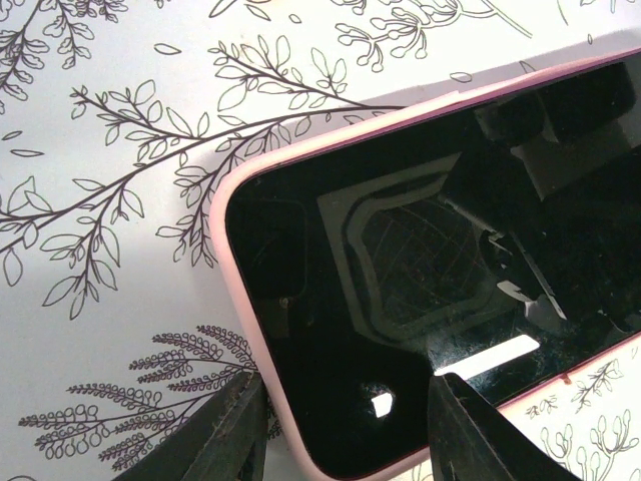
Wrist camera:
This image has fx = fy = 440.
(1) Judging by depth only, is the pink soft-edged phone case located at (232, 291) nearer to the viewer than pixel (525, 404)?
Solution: Yep
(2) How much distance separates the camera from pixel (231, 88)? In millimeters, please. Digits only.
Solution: 104
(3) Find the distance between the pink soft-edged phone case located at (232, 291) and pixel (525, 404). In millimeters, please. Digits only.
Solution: 85
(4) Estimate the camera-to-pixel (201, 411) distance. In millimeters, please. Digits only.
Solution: 74
